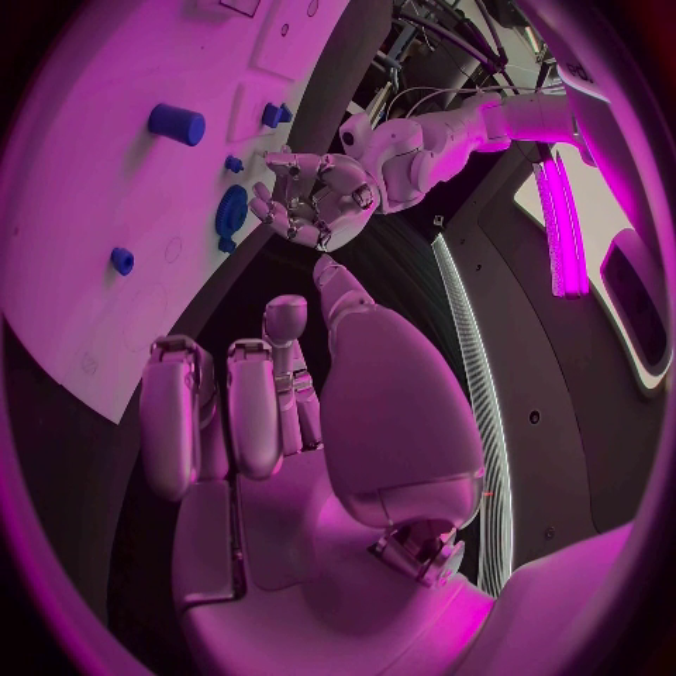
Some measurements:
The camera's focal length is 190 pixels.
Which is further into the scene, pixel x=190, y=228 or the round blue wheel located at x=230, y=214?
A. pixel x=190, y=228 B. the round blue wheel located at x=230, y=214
B
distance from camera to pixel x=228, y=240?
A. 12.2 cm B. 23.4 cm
B
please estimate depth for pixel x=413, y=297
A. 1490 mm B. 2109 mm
A
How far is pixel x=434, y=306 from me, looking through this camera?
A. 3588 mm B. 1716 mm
B
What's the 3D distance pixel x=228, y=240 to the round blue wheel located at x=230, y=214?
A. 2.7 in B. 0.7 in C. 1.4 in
C
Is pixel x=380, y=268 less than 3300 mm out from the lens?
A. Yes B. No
A
